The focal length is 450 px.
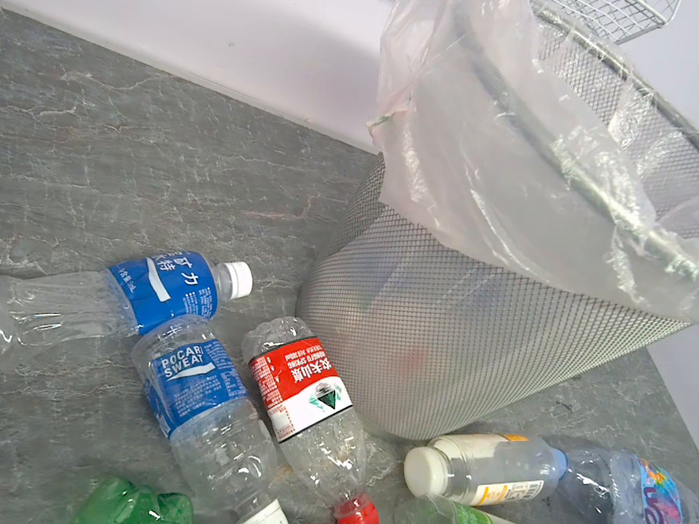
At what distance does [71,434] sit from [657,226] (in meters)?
0.361

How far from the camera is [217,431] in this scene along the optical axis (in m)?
0.294

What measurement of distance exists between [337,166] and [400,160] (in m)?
0.376

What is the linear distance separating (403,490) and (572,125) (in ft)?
1.044

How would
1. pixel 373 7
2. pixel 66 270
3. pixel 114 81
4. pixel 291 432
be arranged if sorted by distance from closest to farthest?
pixel 291 432 → pixel 66 270 → pixel 114 81 → pixel 373 7

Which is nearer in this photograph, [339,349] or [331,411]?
[331,411]

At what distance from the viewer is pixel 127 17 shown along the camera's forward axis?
0.567m

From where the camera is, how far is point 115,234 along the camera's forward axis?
0.404 meters

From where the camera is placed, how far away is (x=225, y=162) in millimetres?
535

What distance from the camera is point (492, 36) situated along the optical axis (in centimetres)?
24.1

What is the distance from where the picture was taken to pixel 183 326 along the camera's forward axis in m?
0.318

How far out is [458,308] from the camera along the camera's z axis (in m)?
0.303

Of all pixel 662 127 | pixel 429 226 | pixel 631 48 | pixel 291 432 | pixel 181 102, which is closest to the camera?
pixel 429 226

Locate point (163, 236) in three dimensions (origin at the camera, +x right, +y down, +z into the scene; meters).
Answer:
(-0.183, -0.023, 0.429)

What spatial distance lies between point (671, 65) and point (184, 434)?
2.651 feet

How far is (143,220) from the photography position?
427 mm

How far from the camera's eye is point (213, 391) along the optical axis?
301 mm

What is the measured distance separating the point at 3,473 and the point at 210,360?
148mm

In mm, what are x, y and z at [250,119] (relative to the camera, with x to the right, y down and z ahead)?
(-134, -175, 608)

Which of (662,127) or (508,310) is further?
(662,127)

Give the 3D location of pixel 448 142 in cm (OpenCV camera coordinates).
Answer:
(4.9, -5.5, 24.5)

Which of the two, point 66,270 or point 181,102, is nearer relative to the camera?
point 66,270

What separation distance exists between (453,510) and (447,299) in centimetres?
16.9
